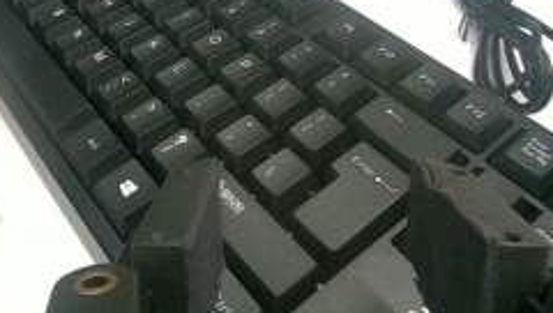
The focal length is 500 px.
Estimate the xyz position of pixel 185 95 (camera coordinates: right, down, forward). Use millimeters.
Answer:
(-32, -21, 175)

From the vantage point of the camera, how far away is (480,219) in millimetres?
74

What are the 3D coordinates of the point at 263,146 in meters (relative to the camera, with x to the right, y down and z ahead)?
(-0.004, -0.003, 0.157)

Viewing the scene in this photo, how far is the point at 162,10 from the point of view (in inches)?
7.98

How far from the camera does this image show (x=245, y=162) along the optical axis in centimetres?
15.5

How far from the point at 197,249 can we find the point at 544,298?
50 mm

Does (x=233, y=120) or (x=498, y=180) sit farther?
(x=233, y=120)

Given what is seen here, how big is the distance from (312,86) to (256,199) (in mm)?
47

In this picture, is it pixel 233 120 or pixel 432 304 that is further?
pixel 233 120

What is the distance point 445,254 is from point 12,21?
20.1 centimetres

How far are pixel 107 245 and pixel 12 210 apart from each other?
0.051m

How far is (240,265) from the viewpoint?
0.134m

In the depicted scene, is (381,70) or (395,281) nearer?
(395,281)

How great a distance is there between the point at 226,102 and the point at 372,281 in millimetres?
76

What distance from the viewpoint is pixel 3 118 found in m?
0.200

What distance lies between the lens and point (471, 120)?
0.512 feet

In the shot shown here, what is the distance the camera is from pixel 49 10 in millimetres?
212

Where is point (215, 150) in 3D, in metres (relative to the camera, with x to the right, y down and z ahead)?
(-0.020, -0.002, 0.162)

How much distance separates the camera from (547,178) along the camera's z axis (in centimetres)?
14.3

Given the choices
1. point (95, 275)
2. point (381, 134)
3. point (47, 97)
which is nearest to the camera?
point (95, 275)

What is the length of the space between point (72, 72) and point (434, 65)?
0.133 meters

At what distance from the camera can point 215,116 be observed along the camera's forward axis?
0.165 m

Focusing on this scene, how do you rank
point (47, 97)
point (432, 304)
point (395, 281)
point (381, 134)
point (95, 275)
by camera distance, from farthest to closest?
point (47, 97) → point (381, 134) → point (395, 281) → point (432, 304) → point (95, 275)
